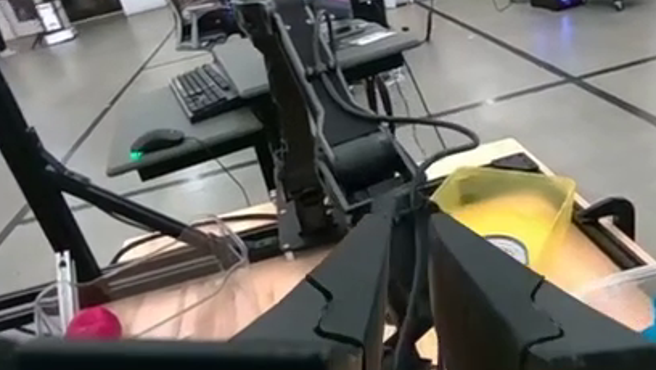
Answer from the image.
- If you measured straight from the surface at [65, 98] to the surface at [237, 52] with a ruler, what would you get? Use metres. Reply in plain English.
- I get 3.812 m.
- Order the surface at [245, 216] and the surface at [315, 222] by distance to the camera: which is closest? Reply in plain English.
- The surface at [315, 222] is the nearer one.
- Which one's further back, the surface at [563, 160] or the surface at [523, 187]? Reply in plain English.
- The surface at [563, 160] is the more distant one.
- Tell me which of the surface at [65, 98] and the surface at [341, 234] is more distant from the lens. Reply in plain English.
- It's the surface at [65, 98].
